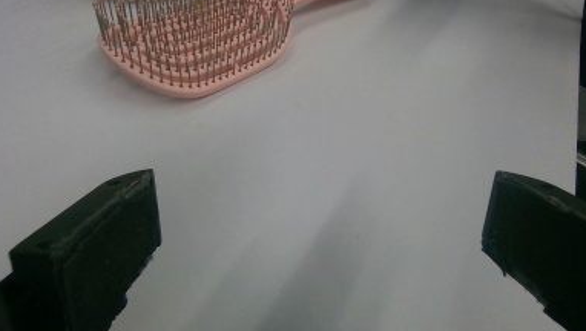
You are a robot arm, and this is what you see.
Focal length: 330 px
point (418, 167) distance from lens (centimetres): 19
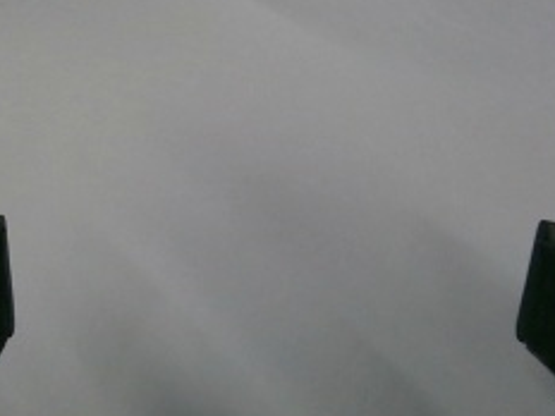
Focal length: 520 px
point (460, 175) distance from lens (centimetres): 16
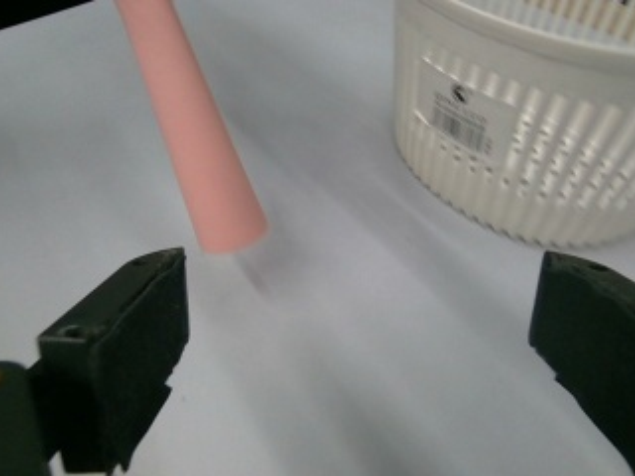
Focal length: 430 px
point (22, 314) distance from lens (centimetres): 21
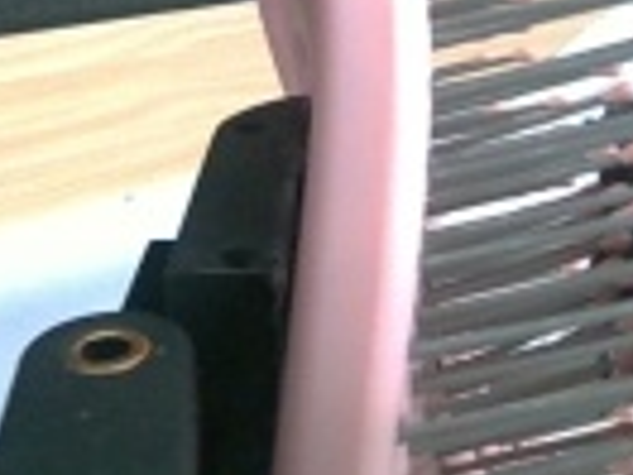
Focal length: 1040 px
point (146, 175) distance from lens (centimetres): 35
